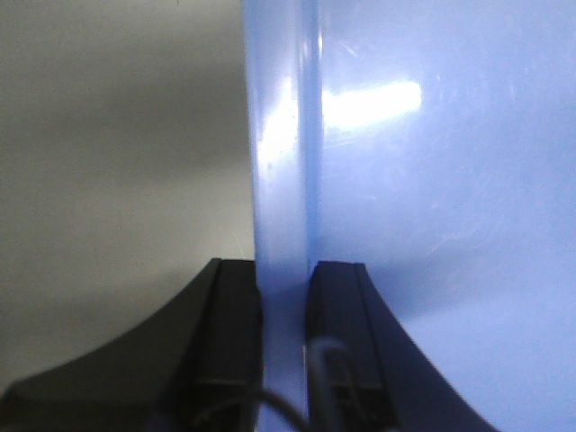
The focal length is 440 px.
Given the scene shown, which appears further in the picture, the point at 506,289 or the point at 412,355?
the point at 506,289

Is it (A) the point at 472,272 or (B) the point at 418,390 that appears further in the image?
(A) the point at 472,272

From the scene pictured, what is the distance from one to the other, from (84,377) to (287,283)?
0.159 feet

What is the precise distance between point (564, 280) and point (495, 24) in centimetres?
7.9

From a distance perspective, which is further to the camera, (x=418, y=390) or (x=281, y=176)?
(x=281, y=176)

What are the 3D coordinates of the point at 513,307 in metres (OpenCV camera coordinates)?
(0.072, 0.034, 0.137)

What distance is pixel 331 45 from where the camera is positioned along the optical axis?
117mm

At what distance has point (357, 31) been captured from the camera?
116 mm

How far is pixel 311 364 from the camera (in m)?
0.08

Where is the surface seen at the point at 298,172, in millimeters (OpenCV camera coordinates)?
(5, -5, 99)

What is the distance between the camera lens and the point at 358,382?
69 mm

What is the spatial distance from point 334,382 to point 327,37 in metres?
0.09

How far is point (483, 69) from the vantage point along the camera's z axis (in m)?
0.12

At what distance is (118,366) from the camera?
6.6cm

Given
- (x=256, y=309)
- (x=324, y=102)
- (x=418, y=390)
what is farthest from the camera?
(x=324, y=102)

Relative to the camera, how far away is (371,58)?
4.66 inches

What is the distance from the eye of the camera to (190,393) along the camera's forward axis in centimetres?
7.2

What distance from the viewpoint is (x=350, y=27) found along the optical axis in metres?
0.12

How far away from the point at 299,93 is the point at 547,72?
0.240 feet

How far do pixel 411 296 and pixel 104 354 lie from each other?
0.10m

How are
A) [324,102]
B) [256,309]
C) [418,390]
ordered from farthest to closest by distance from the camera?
[324,102] > [256,309] > [418,390]

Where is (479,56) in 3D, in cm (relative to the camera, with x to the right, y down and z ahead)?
(5.4, -3.7, 11.9)
